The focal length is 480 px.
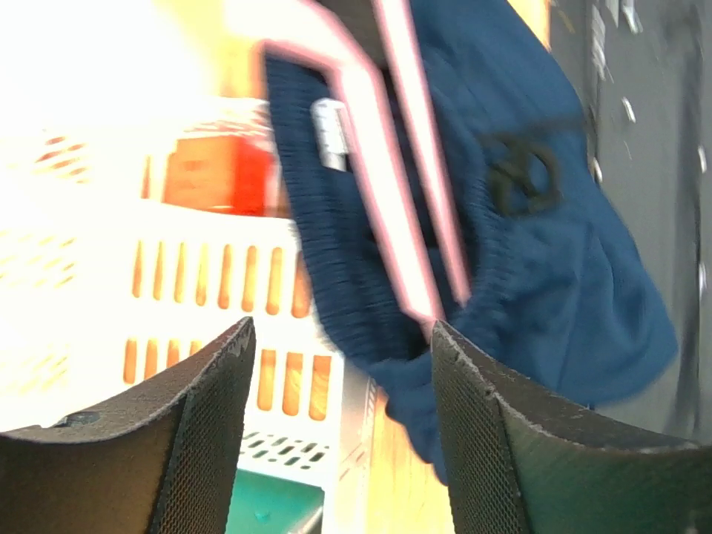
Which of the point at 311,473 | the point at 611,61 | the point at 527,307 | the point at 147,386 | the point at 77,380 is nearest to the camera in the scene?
the point at 147,386

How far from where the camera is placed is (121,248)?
17.56 inches

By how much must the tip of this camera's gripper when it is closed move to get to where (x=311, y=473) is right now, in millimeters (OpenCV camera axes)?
(-25, 114, 162)

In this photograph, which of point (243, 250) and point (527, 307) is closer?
point (527, 307)

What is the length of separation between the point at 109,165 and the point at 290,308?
0.212 metres

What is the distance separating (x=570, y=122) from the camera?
337 mm

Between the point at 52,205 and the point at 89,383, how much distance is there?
16.2 cm

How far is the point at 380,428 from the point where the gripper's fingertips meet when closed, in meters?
0.249

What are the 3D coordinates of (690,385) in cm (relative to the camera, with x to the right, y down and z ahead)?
(21.5, 7.6, 31.1)

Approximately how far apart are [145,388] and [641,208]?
337mm

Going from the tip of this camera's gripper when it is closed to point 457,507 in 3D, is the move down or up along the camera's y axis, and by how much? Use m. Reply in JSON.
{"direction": "down", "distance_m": 0.036}

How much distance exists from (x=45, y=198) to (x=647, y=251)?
44.3 centimetres

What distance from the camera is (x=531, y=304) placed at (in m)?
0.276

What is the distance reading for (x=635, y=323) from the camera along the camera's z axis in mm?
280

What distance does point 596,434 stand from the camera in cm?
6.9

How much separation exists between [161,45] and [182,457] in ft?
1.549

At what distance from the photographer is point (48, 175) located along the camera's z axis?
0.371 metres

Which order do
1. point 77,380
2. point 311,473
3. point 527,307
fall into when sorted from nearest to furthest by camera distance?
1. point 527,307
2. point 311,473
3. point 77,380

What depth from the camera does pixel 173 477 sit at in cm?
7.8

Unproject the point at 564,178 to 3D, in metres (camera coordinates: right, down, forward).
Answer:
(0.131, -0.056, 0.307)

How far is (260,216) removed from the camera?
39.5cm

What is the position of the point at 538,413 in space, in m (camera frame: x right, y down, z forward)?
(0.030, 0.024, 0.080)

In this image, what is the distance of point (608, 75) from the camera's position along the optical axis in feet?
1.121

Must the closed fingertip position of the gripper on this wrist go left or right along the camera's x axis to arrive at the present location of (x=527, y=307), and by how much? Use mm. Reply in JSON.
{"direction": "right", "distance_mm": 102}

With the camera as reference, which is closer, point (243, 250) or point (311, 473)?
point (311, 473)

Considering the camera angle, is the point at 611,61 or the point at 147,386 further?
the point at 611,61

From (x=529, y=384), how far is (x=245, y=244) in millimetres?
347
